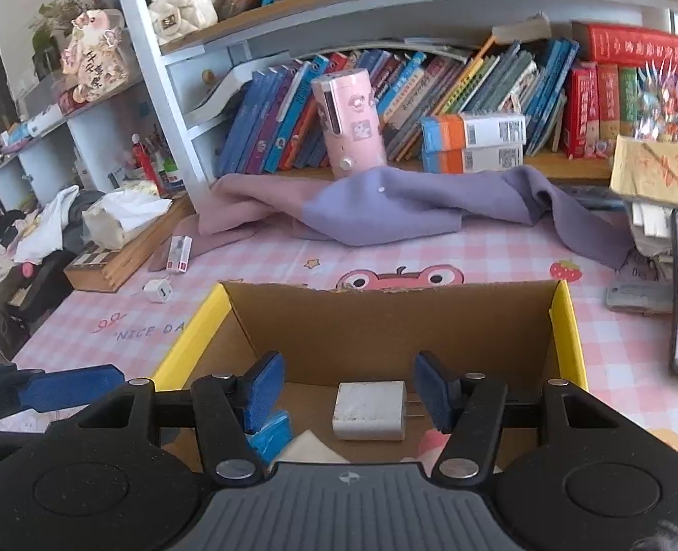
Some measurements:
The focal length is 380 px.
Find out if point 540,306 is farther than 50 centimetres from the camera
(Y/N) N.
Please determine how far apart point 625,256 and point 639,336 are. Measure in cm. 12.1 centimetres.
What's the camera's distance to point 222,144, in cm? 69.2 centimetres.
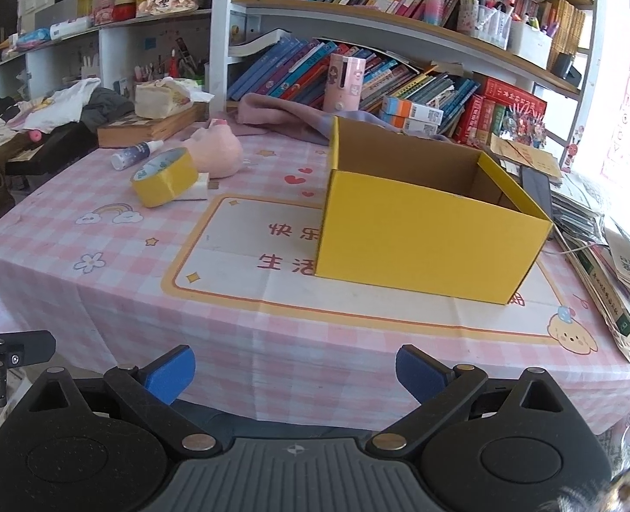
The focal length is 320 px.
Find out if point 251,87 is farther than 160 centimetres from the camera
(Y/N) N.
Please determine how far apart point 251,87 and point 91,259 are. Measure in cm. 65.2 centimetres.
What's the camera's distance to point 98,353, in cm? 34.8 centimetres.
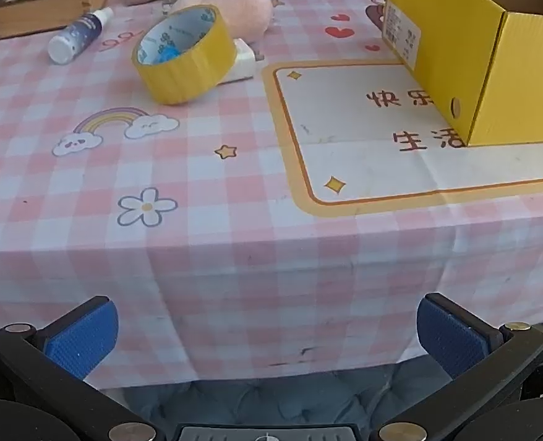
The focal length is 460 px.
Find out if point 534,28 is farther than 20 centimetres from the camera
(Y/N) Y.
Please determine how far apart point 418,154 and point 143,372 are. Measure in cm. 30.0 centimetres.
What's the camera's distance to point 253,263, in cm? 29.0 centimetres.
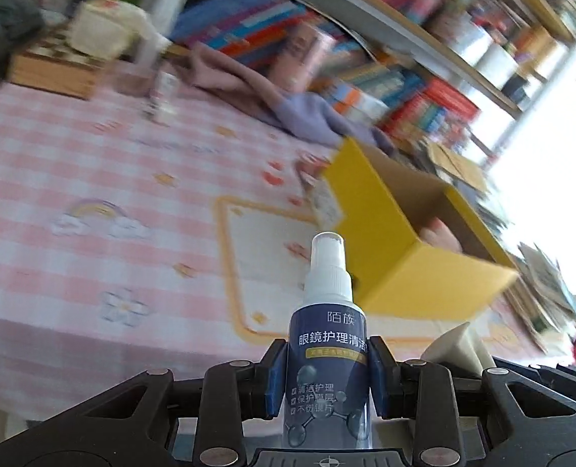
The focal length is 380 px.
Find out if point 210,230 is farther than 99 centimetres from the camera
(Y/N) N.
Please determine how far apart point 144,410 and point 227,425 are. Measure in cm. 2.0 centimetres.
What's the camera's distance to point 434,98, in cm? 95.2 centimetres.
